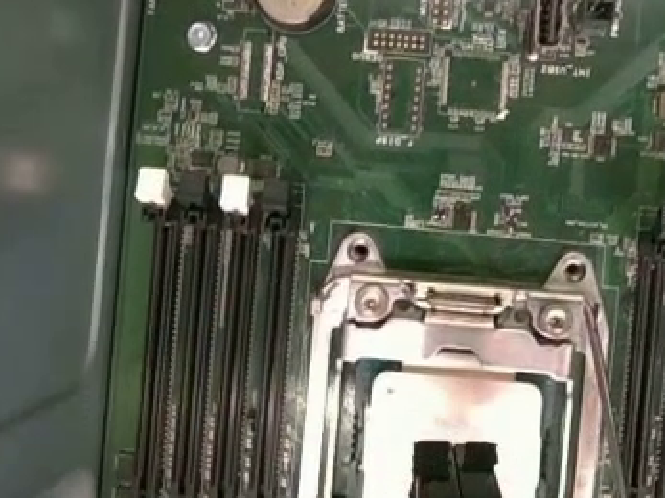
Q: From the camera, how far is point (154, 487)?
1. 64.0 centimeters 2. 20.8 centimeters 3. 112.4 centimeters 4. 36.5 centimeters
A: 2
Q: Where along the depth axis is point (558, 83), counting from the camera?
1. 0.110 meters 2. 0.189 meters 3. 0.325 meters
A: 2
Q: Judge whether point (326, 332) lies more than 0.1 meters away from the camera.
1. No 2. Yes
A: 2
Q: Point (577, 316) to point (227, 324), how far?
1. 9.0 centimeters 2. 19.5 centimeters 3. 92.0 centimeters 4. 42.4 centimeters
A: 1
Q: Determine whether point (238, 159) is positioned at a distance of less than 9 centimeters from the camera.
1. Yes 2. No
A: 2
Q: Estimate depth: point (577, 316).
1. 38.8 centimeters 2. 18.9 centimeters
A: 2
